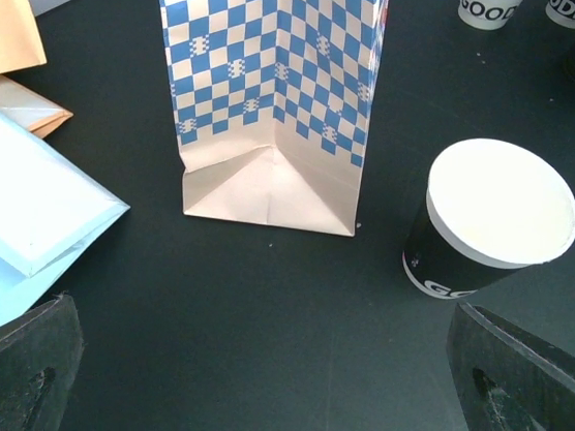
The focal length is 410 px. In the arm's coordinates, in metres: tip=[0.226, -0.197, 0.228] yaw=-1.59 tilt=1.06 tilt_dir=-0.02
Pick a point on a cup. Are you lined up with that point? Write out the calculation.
Cup: pixel (500, 213)
Spot straight below the gripper: (265, 419)
Offset right in the image ≈ 0.140 m
Offset up in the image ≈ 0.099 m
Image right, in the arm's axes = (cos(yaw), sin(yaw)) = (cos(-1.59), sin(-1.59)) = (-0.019, -1.000)
Image up, in the arm's axes = (-sin(yaw), cos(yaw)) = (1.000, -0.019)
Move = offset right · image right + offset up · image up = 0.140 · (-0.019, -1.000) + 0.099 · (1.000, -0.019) = (0.096, -0.142) m
Goal = tip + move = (0.226, -0.197) + (0.096, -0.142) = (0.322, -0.339) m
Length of the move = √(0.096² + (-0.142)²) = 0.171 m
Lined up (within 0.02 m)? 0.171 ≥ 0.02, so no
